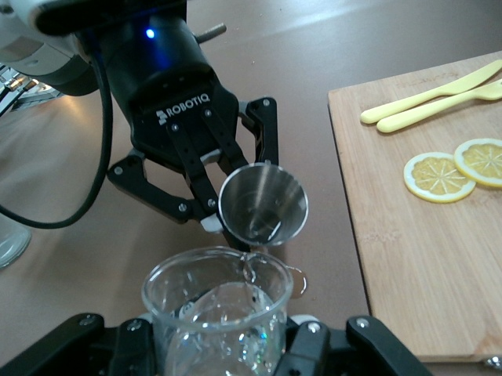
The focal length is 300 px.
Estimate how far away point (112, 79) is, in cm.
19.8
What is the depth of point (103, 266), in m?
0.355
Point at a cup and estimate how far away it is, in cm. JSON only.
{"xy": [216, 314], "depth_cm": 13.3}
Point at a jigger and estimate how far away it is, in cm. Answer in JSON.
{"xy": [262, 206], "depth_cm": 18.8}
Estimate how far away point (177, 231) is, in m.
0.356
